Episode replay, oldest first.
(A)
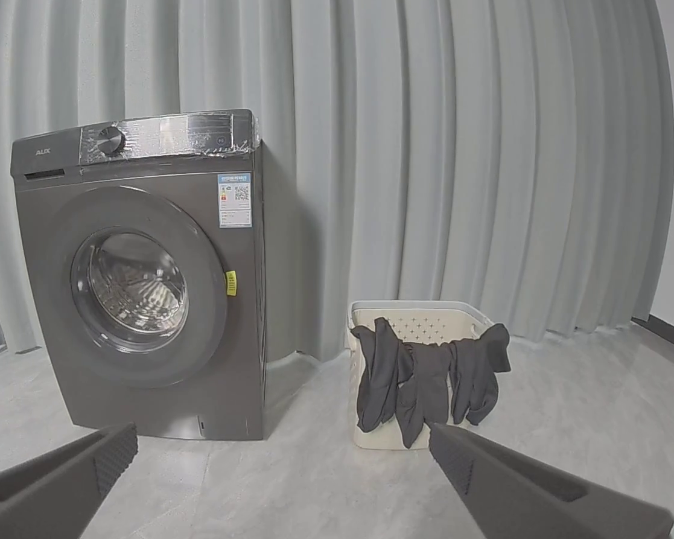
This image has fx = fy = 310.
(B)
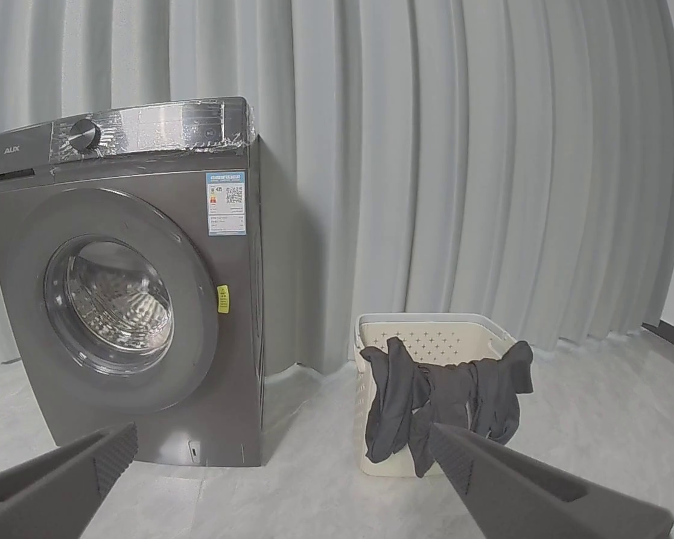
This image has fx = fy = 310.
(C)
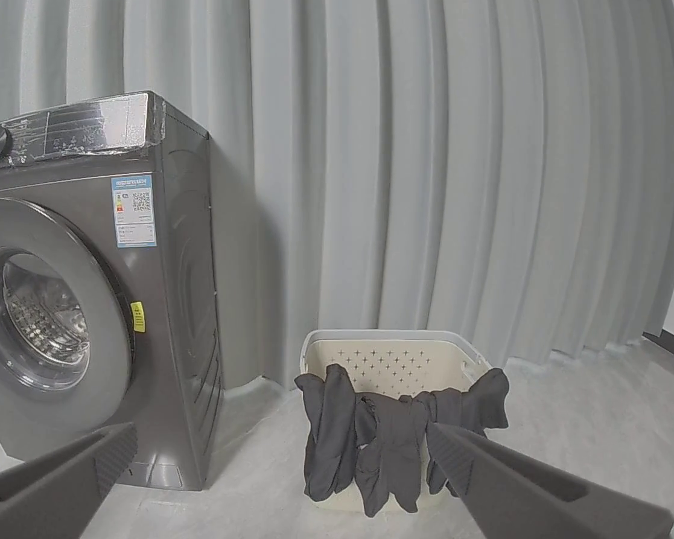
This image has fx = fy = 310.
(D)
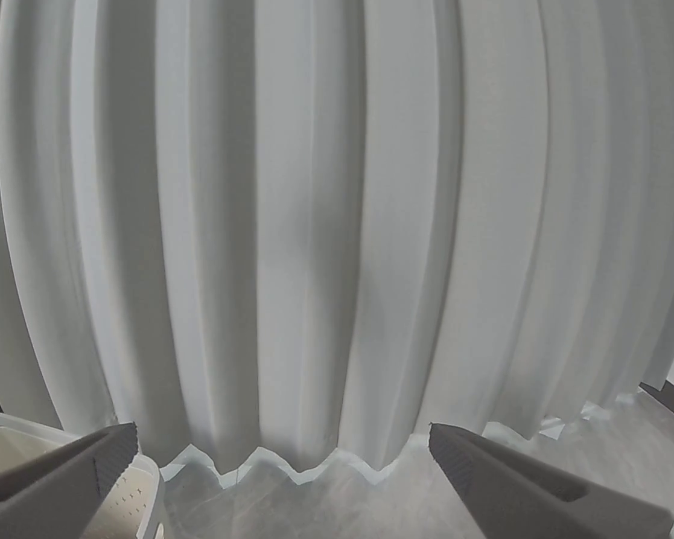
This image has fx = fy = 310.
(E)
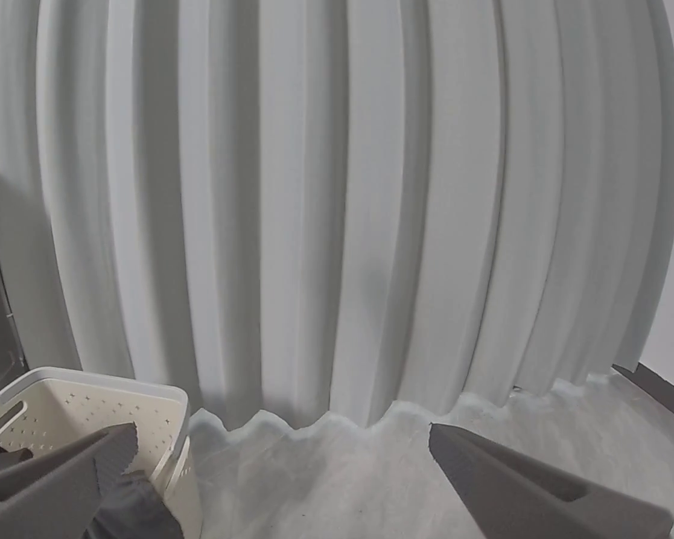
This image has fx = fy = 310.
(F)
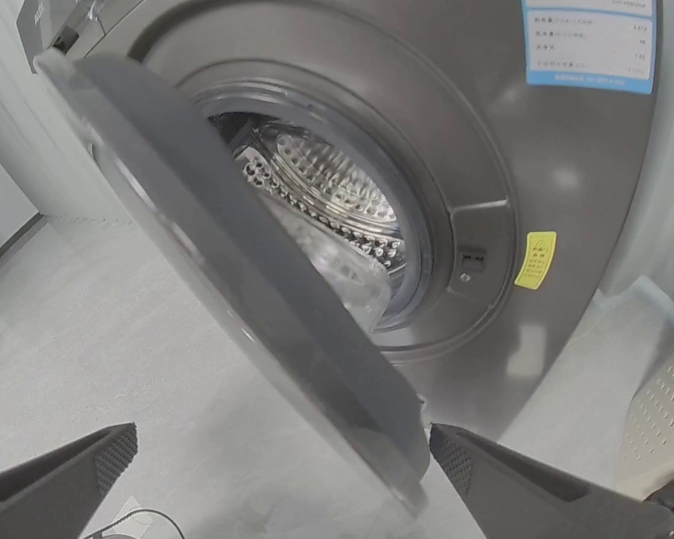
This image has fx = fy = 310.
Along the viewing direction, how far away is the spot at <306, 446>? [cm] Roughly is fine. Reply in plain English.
The camera is 60 centimeters from the spot at <306, 446>.
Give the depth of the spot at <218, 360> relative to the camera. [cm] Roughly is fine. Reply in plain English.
80 centimeters.
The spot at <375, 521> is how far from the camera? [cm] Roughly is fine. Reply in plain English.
47 centimeters or so.
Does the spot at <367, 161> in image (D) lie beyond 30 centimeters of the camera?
Yep.
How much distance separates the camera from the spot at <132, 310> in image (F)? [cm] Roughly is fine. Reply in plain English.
Around 105 centimeters.
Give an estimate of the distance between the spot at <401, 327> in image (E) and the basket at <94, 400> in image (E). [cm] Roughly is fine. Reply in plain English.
Just about 74 centimeters.
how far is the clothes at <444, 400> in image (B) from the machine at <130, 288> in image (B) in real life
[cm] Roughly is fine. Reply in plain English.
Best guess: 70 centimeters.
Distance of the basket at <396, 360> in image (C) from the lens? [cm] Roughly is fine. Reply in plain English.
The basket at <396, 360> in image (C) sits about 77 centimeters away.
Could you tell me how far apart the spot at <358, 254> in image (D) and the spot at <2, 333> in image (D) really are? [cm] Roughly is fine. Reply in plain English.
~87 centimeters
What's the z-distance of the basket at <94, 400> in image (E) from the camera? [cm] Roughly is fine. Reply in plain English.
The camera is 47 centimeters from the basket at <94, 400> in image (E).
